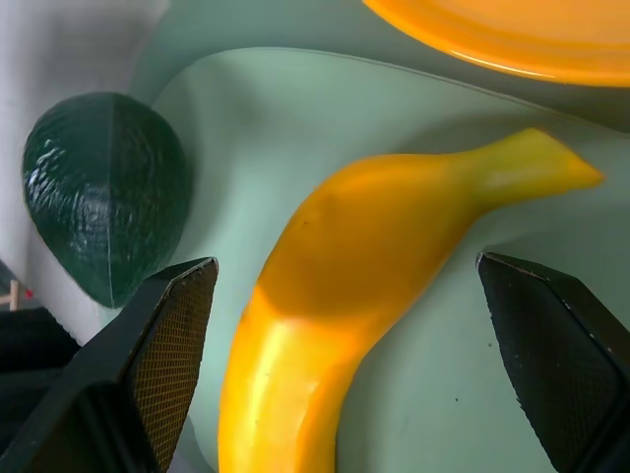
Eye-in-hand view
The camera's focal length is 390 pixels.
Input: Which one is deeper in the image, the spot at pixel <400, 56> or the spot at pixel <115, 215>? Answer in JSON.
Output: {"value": "spot at pixel <115, 215>"}
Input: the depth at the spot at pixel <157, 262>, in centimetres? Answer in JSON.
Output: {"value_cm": 14}
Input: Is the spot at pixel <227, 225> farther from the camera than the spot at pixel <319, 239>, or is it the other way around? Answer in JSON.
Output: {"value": "spot at pixel <227, 225>"}
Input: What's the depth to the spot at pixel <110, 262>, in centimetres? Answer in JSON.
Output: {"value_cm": 13}
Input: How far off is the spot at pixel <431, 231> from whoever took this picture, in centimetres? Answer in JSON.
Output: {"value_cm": 9}
